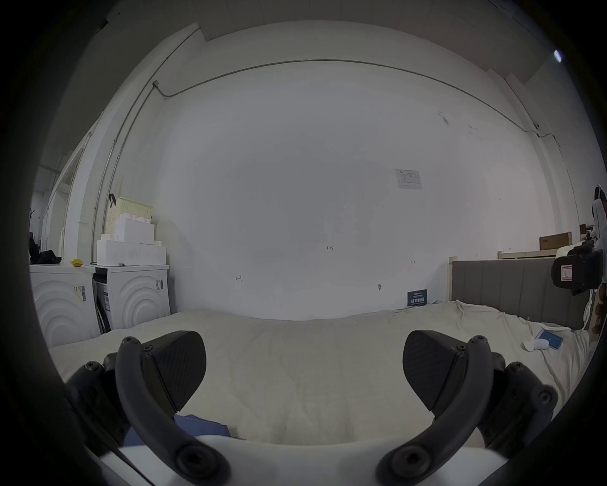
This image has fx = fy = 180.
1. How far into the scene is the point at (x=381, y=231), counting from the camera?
46.5 inches
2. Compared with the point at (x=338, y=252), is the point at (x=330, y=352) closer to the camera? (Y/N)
Y
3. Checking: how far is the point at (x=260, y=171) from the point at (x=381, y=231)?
39.1 inches
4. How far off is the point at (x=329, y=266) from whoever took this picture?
46.4 inches
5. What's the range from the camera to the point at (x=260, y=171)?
50.0 inches
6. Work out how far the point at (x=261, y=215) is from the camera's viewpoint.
48.8 inches
